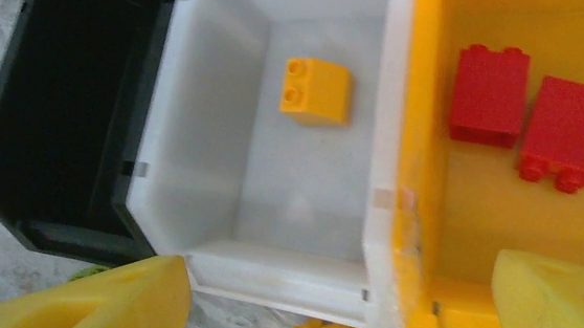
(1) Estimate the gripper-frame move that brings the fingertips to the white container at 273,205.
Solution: left: 3.8 centimeters / down: 8.0 centimeters / forward: 13.0 centimeters
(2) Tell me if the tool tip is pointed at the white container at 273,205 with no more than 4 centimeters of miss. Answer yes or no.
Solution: no
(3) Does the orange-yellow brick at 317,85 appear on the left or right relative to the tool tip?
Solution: left
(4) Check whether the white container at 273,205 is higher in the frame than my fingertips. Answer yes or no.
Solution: yes
